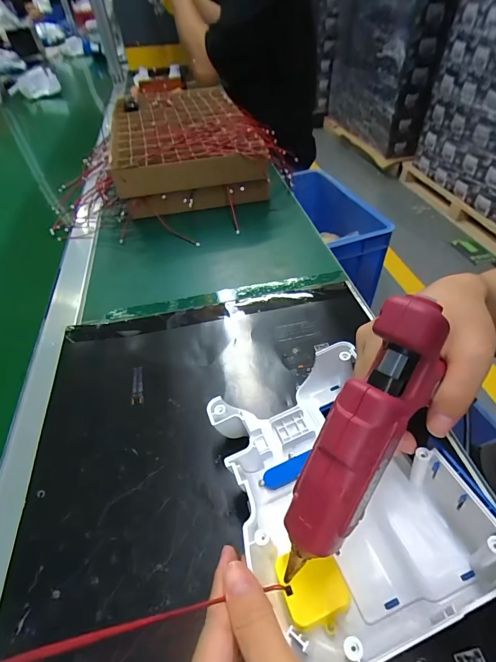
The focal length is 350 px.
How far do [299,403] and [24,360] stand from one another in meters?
1.066

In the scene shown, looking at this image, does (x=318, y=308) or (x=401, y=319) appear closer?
(x=401, y=319)

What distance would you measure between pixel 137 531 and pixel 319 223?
44.87 inches

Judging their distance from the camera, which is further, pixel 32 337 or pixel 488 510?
pixel 32 337

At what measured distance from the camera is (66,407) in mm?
341

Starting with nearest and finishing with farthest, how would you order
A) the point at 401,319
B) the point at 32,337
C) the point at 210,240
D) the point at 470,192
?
the point at 401,319
the point at 210,240
the point at 32,337
the point at 470,192

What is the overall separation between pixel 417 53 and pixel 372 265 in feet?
5.512

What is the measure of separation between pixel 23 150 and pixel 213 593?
180.6 centimetres

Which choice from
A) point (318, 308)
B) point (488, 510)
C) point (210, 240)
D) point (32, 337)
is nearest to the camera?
point (488, 510)

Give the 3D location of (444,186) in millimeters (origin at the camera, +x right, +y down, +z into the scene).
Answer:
(1064, -783, 1885)

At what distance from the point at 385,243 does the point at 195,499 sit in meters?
0.786

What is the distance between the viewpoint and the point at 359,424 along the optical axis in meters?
0.172

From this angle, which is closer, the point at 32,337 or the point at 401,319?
the point at 401,319

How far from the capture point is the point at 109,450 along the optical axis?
0.311 metres

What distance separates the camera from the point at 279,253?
20.28 inches

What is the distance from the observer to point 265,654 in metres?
0.164

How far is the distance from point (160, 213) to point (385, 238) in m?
0.555

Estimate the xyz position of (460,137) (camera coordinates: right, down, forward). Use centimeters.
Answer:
(105.6, -96.2, 173.5)

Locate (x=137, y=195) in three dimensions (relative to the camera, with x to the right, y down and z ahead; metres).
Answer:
(-0.177, -0.216, 0.557)

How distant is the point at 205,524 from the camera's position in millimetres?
265

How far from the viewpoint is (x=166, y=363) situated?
38.0 cm

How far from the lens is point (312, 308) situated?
1.404ft

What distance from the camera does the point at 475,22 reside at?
1.519 metres
